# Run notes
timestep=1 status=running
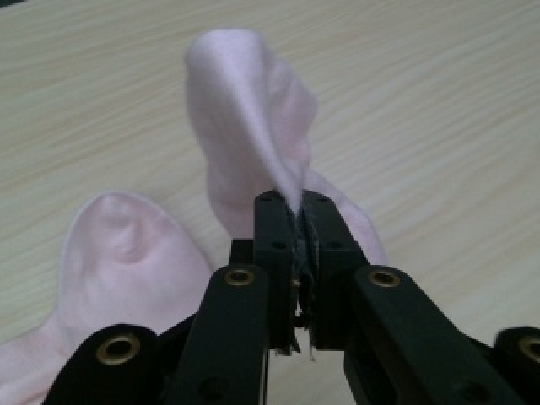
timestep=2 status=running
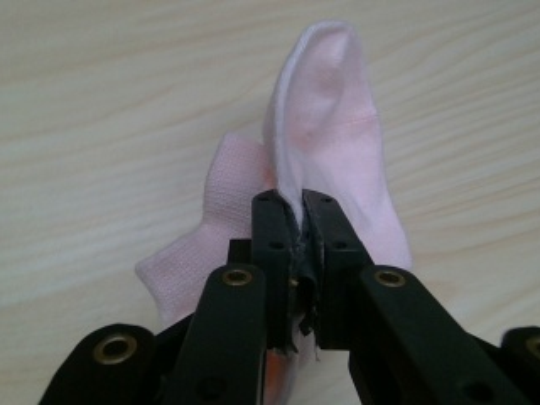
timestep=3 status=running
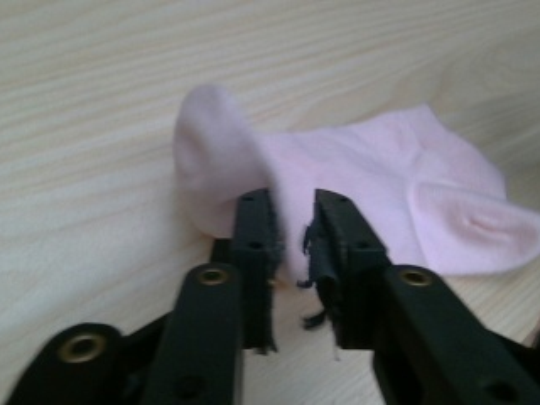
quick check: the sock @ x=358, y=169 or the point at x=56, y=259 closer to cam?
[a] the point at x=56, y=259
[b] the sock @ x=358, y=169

[a]

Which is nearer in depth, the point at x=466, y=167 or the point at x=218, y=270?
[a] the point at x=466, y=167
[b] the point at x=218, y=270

[b]

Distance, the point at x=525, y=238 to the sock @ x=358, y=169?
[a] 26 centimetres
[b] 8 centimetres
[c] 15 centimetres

[b]

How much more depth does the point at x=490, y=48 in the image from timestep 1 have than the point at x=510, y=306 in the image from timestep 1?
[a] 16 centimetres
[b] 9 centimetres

[b]

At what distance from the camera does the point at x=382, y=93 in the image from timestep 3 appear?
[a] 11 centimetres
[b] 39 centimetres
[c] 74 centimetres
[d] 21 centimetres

[d]

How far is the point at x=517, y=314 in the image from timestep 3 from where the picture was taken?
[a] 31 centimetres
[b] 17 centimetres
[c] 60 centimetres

[b]

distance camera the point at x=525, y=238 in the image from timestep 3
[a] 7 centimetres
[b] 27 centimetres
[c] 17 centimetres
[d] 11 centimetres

[c]

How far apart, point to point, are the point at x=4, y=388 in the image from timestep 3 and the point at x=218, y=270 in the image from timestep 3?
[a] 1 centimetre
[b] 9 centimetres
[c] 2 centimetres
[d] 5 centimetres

[b]

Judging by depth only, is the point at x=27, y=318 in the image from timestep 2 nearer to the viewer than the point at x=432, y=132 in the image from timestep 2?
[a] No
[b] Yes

[b]

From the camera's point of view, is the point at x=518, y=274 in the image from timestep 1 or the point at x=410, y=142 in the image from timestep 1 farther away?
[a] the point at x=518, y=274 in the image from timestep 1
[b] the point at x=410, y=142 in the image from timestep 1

[b]

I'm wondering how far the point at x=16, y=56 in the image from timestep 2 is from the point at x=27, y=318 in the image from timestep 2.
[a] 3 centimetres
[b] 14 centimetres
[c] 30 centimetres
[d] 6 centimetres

[b]

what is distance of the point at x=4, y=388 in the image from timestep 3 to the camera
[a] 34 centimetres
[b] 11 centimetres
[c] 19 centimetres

[b]

